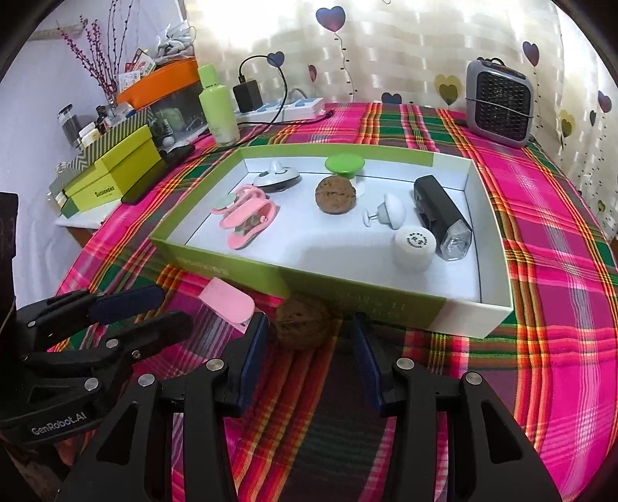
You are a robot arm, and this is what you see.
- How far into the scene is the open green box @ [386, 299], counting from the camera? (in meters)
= 0.104
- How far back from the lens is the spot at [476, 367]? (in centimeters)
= 9.4
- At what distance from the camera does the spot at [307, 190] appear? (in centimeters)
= 21.4
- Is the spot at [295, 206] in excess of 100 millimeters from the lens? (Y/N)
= Y
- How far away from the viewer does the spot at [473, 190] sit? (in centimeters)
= 15.4
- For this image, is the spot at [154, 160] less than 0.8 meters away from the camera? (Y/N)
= Y
